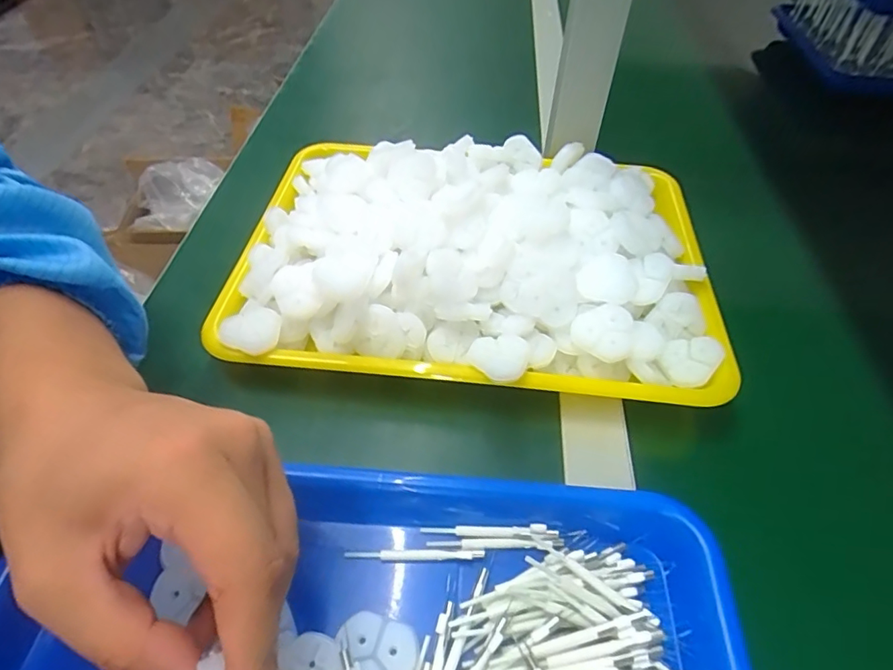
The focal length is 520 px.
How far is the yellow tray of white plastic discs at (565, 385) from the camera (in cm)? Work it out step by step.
Endpoints: (199, 328), (740, 372)
Physical size ≈ 39.3 cm
Size in pixels = √((740 - 199)² + (372 - 328)²) = 543 px
Depth = focal length × physical size / size in pixels = 520 × 39.3 / 543 = 37.6 cm
